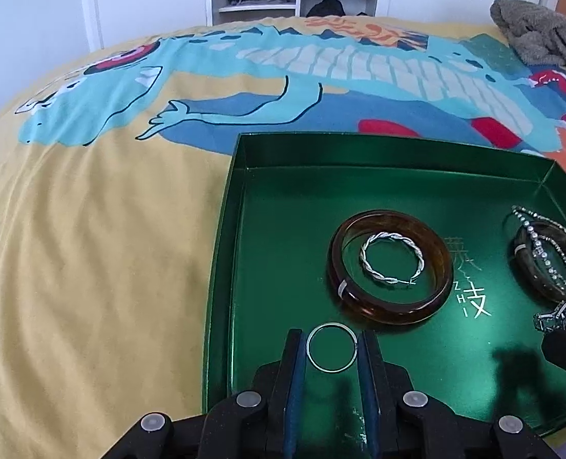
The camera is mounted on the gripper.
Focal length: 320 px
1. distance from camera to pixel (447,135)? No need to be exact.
0.28 m.
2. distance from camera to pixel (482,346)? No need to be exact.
0.14 m.
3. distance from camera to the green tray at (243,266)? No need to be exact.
0.18 m.
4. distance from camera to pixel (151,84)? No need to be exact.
0.40 m.
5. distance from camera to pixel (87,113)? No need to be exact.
0.36 m.
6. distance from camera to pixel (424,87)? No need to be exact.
0.35 m.
